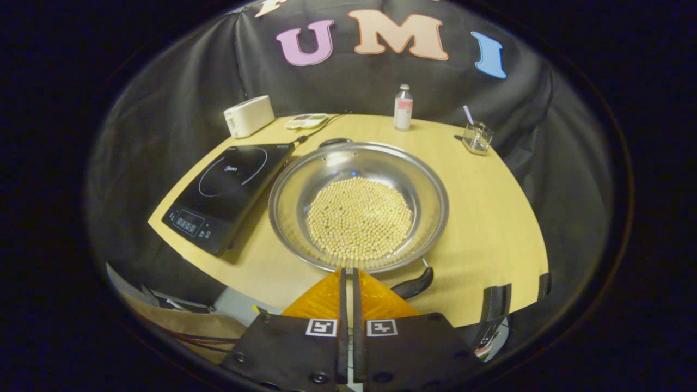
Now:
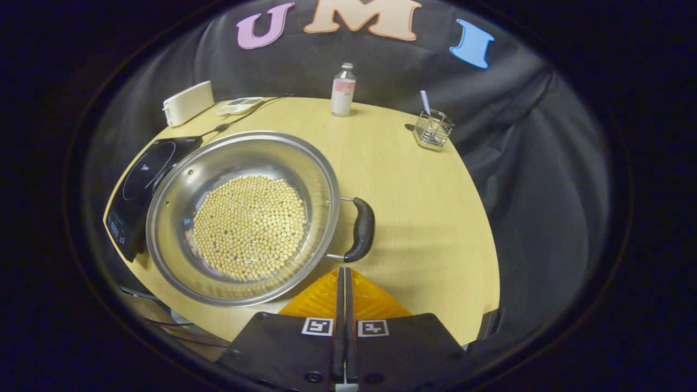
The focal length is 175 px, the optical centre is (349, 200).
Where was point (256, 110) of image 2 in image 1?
[326, 125]
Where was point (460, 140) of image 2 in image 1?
[498, 145]
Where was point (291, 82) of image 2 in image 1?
[349, 100]
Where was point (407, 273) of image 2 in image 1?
[484, 240]
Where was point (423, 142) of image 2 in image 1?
[472, 149]
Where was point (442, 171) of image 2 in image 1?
[491, 171]
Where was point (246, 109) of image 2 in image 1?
[317, 124]
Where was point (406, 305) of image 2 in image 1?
[488, 262]
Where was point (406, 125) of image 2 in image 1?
[455, 136]
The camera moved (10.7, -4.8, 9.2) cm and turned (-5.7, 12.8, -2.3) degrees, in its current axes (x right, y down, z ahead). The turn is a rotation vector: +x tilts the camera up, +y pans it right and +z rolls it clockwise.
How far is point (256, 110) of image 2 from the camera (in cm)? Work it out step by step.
Same point in image 1: (326, 125)
Lens distortion: too large to triangulate
Estimated depth ≈ 46.6 cm
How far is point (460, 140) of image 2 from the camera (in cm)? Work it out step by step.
Same point in image 1: (498, 145)
Lens distortion: too large to triangulate
Estimated depth ≈ 62.2 cm
